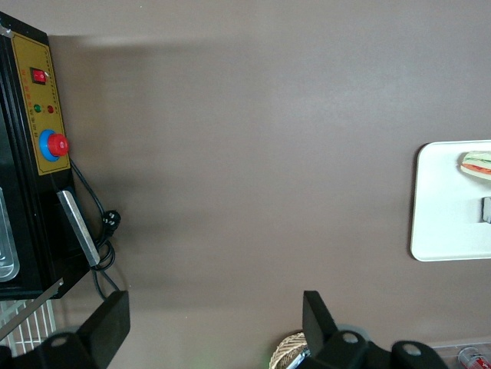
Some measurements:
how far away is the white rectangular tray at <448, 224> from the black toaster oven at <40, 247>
Straight line: 781 mm.
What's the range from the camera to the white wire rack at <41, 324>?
650 mm from the camera.
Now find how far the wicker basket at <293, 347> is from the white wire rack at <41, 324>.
It comes to 556 mm.
